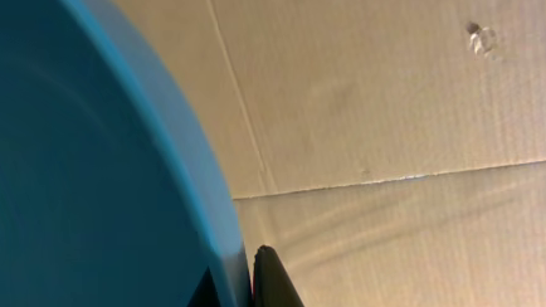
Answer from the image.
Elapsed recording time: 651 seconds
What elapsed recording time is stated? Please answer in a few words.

651 seconds

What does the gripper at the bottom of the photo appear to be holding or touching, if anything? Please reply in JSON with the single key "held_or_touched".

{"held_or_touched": "the rim of a large blue object"}

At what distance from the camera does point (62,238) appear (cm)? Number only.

14.0

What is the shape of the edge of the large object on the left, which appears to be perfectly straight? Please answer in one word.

Curved

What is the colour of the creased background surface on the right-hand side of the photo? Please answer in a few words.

Light brown or tan

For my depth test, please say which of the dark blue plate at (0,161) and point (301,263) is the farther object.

point (301,263)

